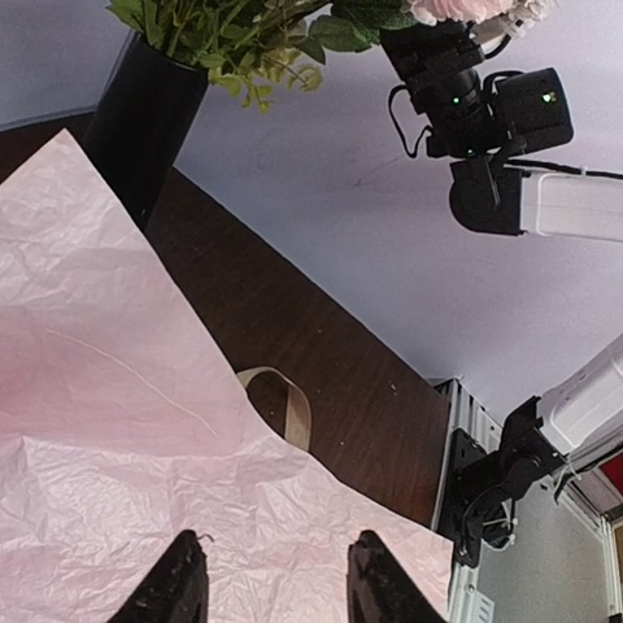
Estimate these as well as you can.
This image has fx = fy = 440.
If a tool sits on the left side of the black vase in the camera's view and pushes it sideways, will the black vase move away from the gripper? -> no
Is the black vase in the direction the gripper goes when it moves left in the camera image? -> yes
